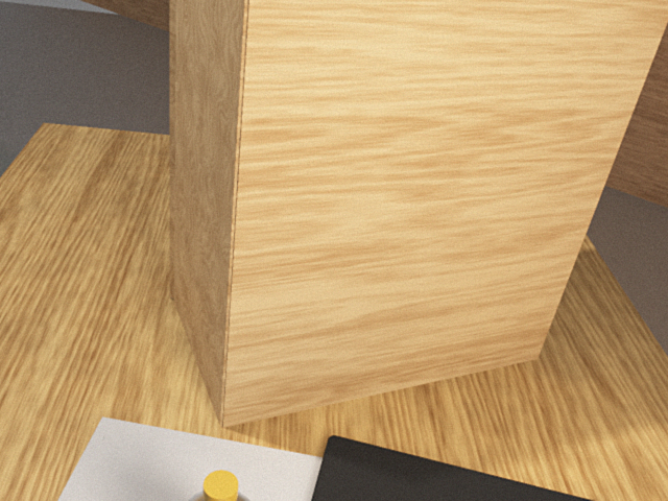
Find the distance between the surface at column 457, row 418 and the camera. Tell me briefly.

Around 91.3 centimetres.

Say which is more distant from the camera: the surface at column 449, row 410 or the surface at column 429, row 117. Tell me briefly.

The surface at column 449, row 410, I'd say.

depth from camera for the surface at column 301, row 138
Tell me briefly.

Maybe 66.3 centimetres.

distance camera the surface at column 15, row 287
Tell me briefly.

Approximately 101.6 centimetres.

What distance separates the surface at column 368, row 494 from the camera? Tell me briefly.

Close to 77.6 centimetres.

